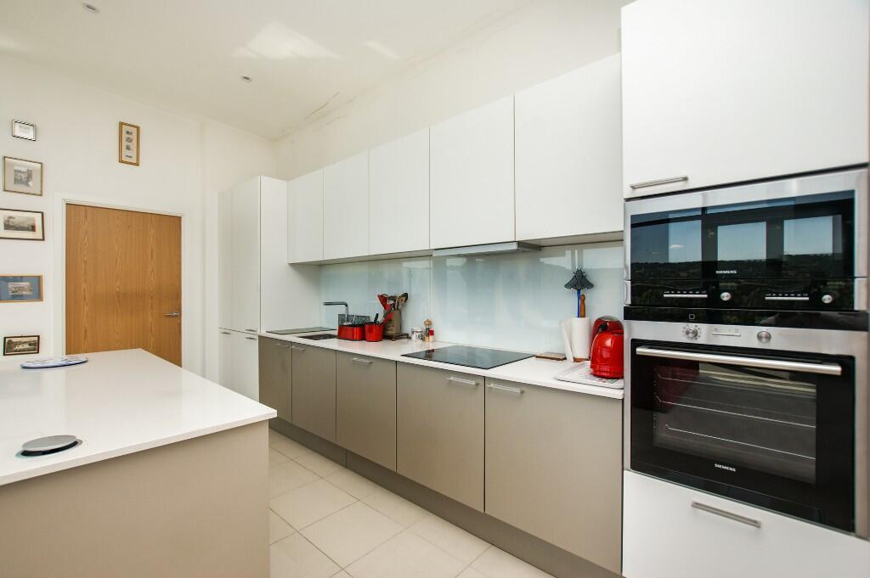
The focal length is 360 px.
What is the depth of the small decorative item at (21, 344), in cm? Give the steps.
Opposite edges: (2, 346), (39, 344)
Actual span ≈ 29.6 cm
Span in pixels = √((39 − 2)² + (346 − 344)²) = 37 px
Distance from the camera = focal length × actual span ÷ span in pixels = 360 × 29.6 ÷ 37 = 288.0 cm
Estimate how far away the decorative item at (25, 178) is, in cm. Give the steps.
Opposite edges: (3, 175), (43, 175)
Actual span ≈ 32.7 cm
Span in pixels = 43 − 3 = 40 px
Distance from the camera = focal length × actual span ÷ span in pixels = 360 × 32.7 ÷ 40 = 294.3 cm
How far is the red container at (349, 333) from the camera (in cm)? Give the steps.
Opposite edges: (337, 332), (365, 332)
Actual span ≈ 22.2 cm
Span in pixels = 365 − 337 = 28 px
Distance from the camera = focal length × actual span ÷ span in pixels = 360 × 22.2 ÷ 28 = 285.4 cm
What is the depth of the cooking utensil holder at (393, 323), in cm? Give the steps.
Opposite edges: (393, 310), (392, 337)
Actual span ≈ 21.2 cm
Span in pixels = √((393 − 392)² + (337 − 310)²) = 27 px
Distance from the camera = focal length × actual span ÷ span in pixels = 360 × 21.2 ÷ 27 = 282.7 cm
